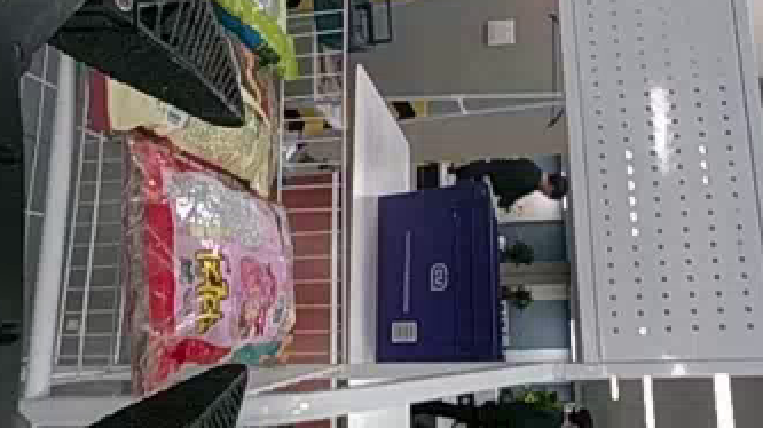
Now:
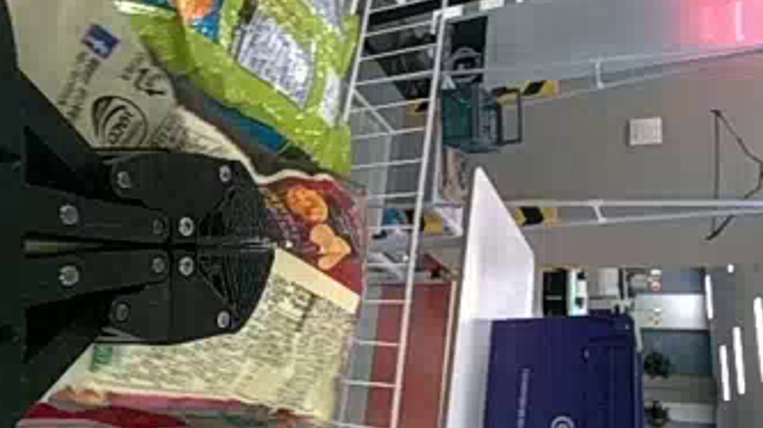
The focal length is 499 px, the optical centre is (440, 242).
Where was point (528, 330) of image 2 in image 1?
[408, 201]
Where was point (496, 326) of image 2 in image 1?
[381, 200]
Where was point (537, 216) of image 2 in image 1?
[409, 111]
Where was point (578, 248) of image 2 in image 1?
[447, 142]
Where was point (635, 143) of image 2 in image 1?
[492, 43]
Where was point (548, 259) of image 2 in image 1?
[422, 149]
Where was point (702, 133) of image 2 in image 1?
[547, 35]
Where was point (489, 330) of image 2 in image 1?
[376, 204]
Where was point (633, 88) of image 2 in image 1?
out of view
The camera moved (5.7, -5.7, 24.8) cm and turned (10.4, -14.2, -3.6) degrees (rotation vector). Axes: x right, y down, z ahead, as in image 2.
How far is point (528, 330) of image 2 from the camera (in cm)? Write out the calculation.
In image 1: (408, 201)
Lens distortion: small
Without the rotation = (408, 201) rotated by (-10.4, 14.2, 3.6) degrees = (533, 294)
Shift in y = 294 - 330 = -36 px
Pixels from centre = 294 - 242 = 52 px
Depth = (focal length · move down - pixels from centre · move ahead) / shift = (499 · (-5.7) - 52 · 24.8) / (-36) = (-2844.3 - 1289.6) / (-36) = -4133.9 / (-36) = 114.8 cm
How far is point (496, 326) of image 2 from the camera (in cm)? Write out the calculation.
In image 1: (381, 200)
Lens distortion: small
Without the rotation = (381, 200) rotated by (-10.4, 14.2, 3.6) degrees = (505, 292)
Shift in y = 292 - 326 = -34 px
Pixels from centre = 292 - 242 = 50 px
Depth = (focal length · move down - pixels from centre · move ahead) / shift = (499 · (-5.7) - 50 · 24.8) / (-34) = (-2844.3 - 1240) / (-34) = -4084.3 / (-34) = 120.1 cm
